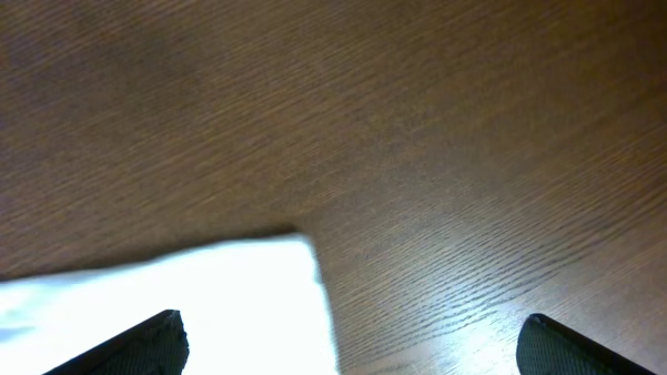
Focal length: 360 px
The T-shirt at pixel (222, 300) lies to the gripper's left.
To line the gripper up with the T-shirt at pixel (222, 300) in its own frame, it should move 0.083 m left and 0.082 m down.
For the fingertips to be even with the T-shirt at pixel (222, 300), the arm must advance 0.108 m.
